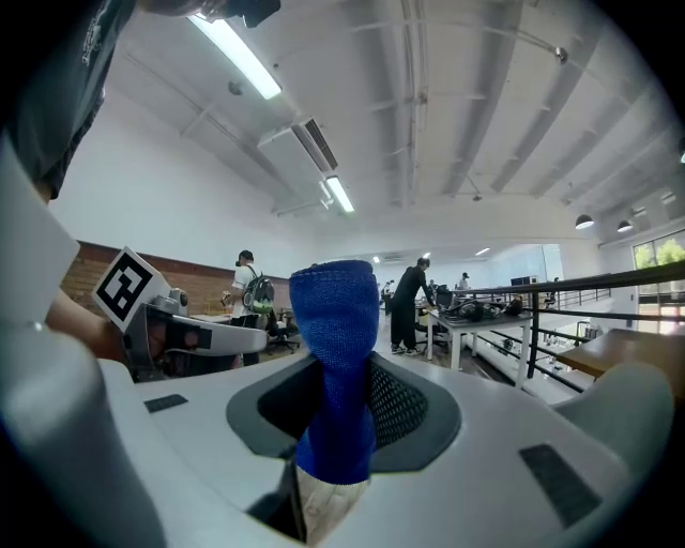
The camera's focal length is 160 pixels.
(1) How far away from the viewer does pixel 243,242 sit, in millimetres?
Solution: 2553 mm
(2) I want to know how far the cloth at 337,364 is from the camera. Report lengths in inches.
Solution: 3.4 in
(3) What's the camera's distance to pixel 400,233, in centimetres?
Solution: 421.0 cm
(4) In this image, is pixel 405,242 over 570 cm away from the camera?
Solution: nope
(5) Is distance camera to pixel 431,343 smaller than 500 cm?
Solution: yep
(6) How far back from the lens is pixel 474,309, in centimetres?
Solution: 117.8 cm
